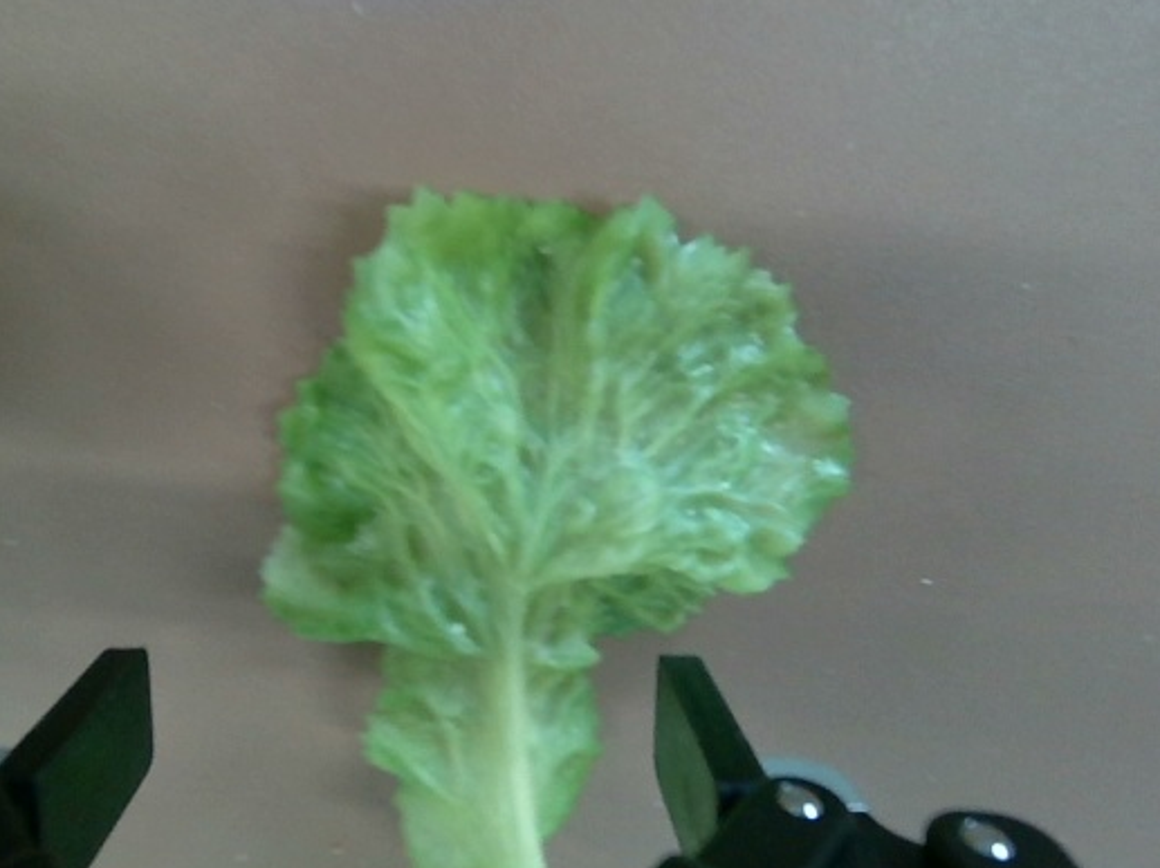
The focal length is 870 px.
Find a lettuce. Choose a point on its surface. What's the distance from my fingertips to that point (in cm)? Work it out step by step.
Where the fingertips would meet: at (410, 674), depth ≈ 16.4 cm
Lettuce: at (568, 427), depth ≈ 16.7 cm
Ahead = object depth - fingertip depth = 16.7 - 16.4 = 0.3 cm
Right of the fingertips ≈ 3.0 cm
Down from the fingertips ≈ -4.6 cm
Straight-line distance = √(ahead² + right² + down²) = √(0.3² + 3.0² + (-4.6)²) = 5.5 cm
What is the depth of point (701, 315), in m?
0.170
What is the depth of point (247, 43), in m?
0.163
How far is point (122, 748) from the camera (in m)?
0.138
